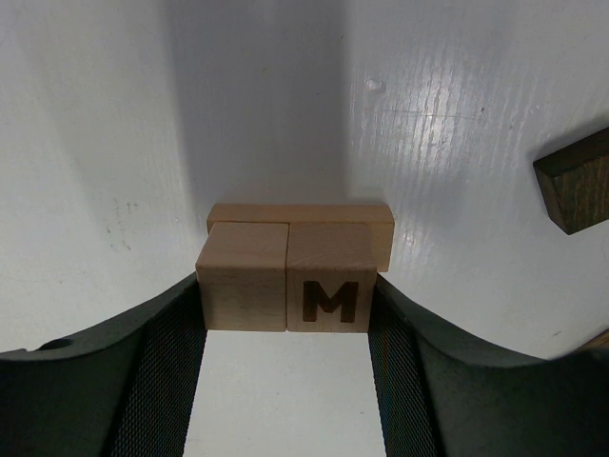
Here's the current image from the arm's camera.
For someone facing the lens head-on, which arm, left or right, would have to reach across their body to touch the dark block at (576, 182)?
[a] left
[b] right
[b]
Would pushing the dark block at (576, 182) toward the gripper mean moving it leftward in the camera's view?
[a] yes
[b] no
[a]
